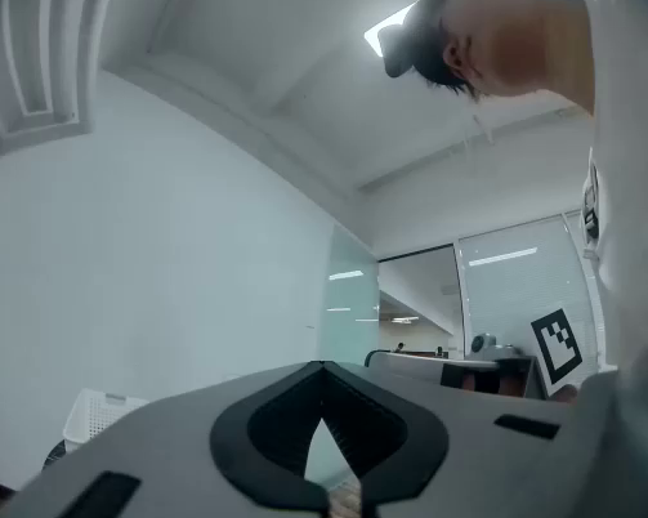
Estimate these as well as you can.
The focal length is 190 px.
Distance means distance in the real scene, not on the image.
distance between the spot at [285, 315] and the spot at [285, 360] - 0.31 m
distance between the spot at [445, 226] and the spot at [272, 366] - 2.03 m
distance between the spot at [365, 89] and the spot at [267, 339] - 2.35 m
